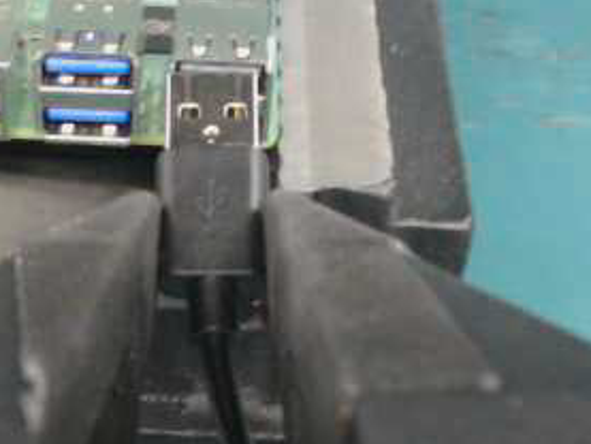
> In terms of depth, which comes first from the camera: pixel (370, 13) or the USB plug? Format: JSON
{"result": "USB plug"}
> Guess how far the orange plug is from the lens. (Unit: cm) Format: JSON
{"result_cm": null}
